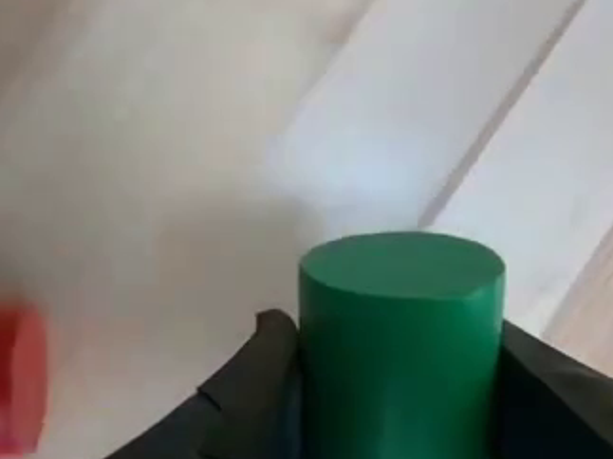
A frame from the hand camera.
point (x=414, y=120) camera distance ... 0.15 m.
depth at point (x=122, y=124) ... 0.13 m.
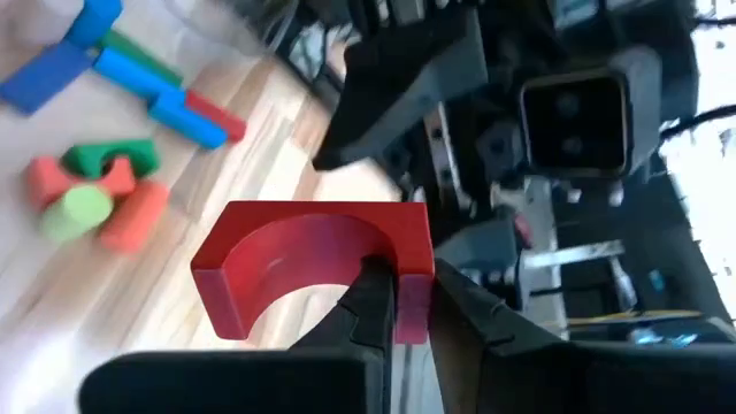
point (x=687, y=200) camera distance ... 3.66 m.
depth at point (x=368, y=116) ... 0.13 m.
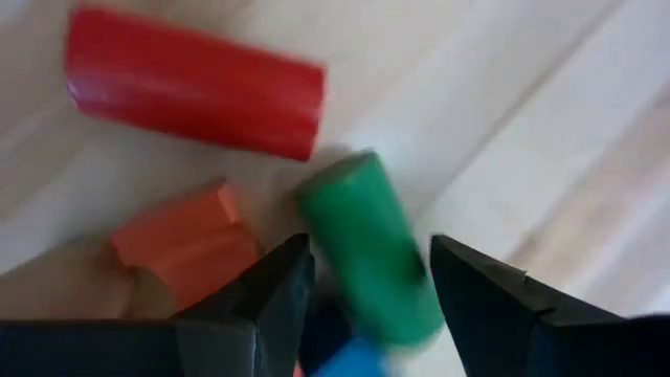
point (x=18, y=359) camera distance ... 0.04 m.
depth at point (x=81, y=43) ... 0.08 m.
